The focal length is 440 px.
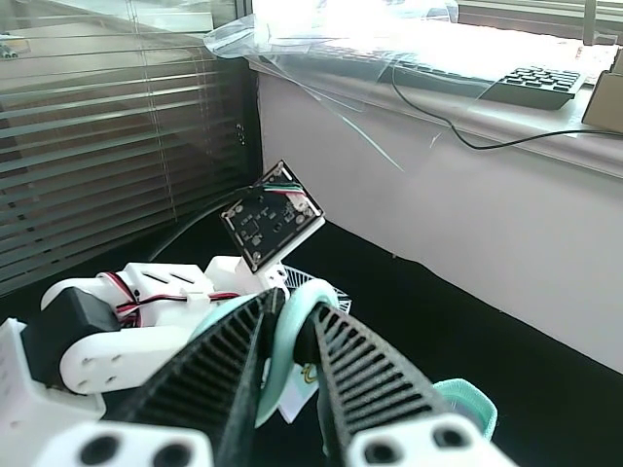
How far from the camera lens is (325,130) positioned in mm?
713

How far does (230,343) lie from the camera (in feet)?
0.362

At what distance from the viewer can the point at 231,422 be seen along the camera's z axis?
0.088 metres

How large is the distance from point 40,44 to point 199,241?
0.366 m

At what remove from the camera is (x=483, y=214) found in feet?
1.846

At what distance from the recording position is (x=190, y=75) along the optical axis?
0.733 metres

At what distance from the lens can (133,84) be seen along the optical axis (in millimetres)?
675

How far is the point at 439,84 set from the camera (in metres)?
0.537

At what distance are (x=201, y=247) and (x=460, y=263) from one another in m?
0.422

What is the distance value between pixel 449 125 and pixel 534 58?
16.6cm

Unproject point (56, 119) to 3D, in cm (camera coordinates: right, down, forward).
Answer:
(-35.4, -15.1, 62.0)

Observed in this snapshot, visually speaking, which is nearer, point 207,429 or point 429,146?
point 207,429

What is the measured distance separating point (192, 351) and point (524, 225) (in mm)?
513

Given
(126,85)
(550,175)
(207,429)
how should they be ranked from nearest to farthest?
(207,429) < (550,175) < (126,85)

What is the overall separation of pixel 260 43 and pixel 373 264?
0.378m

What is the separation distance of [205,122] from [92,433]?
0.762 m

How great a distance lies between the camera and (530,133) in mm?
463

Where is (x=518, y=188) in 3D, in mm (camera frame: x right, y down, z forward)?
(242, -45, 513)

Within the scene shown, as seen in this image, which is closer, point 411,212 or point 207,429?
point 207,429

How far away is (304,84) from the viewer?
651 millimetres

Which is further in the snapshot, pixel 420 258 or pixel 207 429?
pixel 420 258

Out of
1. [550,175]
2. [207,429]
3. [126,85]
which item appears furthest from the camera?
[126,85]

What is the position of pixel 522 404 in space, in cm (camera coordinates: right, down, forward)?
(23.8, 19.8, 49.5)
